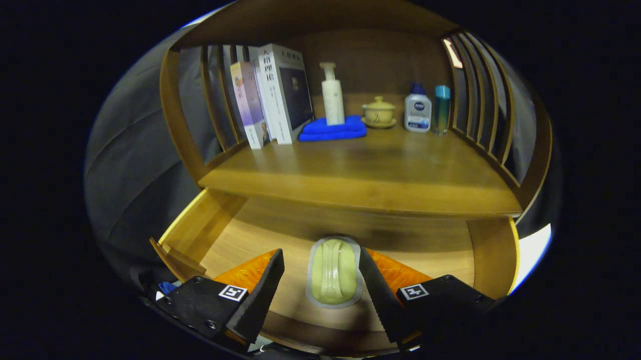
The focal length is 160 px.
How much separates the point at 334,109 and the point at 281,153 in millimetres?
168

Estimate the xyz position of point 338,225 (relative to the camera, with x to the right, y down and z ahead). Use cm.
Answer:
(2.4, 7.7, 27.6)

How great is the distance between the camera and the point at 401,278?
8.5 cm

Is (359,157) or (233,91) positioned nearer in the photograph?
(359,157)

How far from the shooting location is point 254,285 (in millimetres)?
79

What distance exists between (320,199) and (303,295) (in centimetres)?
15.8

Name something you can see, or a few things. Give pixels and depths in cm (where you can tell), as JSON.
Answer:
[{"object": "folded blue cloth", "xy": [333, 129], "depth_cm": 31.5}, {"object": "blue cap", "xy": [418, 89], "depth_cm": 25.0}, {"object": "slim teal bottle", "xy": [441, 109], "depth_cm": 25.6}, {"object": "saucer", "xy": [379, 125], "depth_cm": 33.4}, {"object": "clear wrapper", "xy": [334, 272]}, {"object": "white pump bottle", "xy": [332, 95], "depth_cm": 31.0}]

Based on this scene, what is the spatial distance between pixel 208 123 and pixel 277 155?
74.2 cm

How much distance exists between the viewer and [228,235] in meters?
0.274

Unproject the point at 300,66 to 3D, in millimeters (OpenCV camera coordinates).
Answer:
(-62, -353, 304)

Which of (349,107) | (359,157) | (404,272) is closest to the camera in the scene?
(404,272)

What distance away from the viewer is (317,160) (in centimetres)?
25.0

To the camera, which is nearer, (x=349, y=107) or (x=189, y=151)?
(x=189, y=151)

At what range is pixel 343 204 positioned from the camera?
162 mm

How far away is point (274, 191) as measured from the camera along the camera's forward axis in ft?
0.645

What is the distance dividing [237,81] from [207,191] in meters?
0.263

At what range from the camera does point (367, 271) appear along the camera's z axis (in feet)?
0.384

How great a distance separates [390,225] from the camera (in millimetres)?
260
